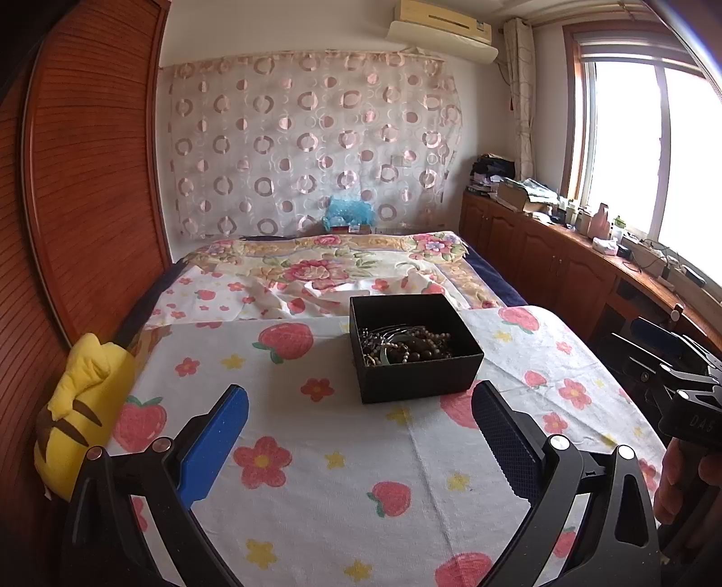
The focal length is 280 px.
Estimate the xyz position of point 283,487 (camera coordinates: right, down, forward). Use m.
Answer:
(-0.066, 0.155, 0.196)

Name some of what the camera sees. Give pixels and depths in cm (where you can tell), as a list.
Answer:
- open black box [417, 377]: 26.8 cm
- wooden wardrobe [90, 180]
- low cabinet [564, 262]: 121.8 cm
- yellow plush toy [81, 411]
- floral quilt [334, 266]: 121.9 cm

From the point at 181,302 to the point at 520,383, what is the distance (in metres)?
0.955

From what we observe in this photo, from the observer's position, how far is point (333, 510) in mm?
182

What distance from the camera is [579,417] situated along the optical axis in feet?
0.805

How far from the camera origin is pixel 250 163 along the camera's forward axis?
172.7 cm

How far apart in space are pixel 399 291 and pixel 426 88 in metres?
1.765

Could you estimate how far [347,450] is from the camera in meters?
0.234

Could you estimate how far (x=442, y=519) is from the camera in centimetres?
17.2

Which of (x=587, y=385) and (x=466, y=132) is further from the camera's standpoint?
(x=466, y=132)

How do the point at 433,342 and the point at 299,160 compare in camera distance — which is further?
the point at 299,160

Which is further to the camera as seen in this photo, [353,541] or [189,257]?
[189,257]

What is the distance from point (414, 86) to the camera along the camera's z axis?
158.5cm

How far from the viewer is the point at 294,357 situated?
1.106 ft

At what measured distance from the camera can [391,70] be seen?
150.1cm

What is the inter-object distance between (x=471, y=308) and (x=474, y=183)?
1.580 meters

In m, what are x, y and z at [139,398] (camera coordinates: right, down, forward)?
(-0.271, 0.113, 0.247)

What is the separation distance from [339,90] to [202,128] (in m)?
1.047
